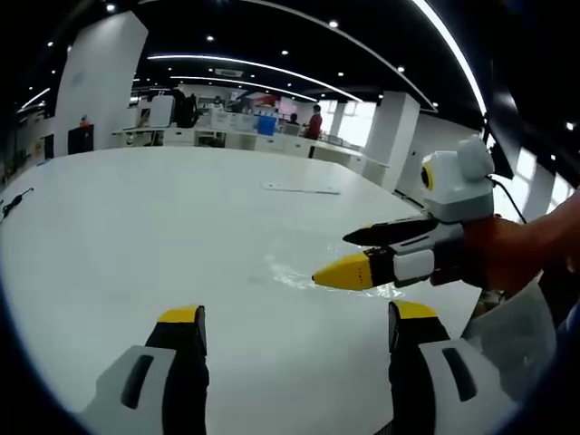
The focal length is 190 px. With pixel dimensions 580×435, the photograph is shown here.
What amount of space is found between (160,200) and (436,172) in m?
0.491

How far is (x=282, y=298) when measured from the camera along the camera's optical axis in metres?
0.235

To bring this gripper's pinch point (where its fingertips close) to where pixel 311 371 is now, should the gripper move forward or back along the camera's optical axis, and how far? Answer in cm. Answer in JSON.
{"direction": "forward", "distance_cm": 2.7}

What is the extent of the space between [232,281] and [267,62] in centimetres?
580.6

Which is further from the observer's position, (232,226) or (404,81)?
(404,81)

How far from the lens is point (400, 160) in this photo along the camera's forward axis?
424.4cm

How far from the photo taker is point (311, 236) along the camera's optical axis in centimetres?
39.3

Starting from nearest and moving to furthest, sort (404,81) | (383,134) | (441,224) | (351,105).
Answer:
(441,224) → (404,81) → (383,134) → (351,105)

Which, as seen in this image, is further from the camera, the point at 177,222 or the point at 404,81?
the point at 404,81

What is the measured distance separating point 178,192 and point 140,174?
221 millimetres

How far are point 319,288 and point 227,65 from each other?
248.13 inches

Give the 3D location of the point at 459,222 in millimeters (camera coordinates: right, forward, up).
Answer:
(142, 121, -4)

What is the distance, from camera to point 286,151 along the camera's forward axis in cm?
258.5

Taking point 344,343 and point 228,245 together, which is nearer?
point 344,343

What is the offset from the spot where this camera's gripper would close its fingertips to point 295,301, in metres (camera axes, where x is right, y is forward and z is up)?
(0.004, 0.111, -0.058)

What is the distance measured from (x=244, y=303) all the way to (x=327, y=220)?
0.312 metres

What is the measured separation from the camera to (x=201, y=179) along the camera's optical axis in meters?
0.524

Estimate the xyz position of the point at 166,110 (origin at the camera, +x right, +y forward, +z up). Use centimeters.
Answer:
(-154.5, 165.4, 129.9)

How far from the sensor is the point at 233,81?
4711mm

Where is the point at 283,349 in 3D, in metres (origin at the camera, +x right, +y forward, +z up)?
(-0.012, 0.170, -0.140)

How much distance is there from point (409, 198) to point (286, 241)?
530.8 centimetres

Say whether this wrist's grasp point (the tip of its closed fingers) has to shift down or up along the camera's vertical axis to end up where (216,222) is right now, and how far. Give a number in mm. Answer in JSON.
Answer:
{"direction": "up", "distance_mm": 42}

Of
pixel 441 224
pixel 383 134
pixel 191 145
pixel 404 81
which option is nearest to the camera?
pixel 441 224

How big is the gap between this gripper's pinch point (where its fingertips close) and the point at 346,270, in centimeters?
4.6

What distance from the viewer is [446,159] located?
0.119 meters

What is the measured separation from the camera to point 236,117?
2.252m

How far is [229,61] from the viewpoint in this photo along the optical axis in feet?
12.489
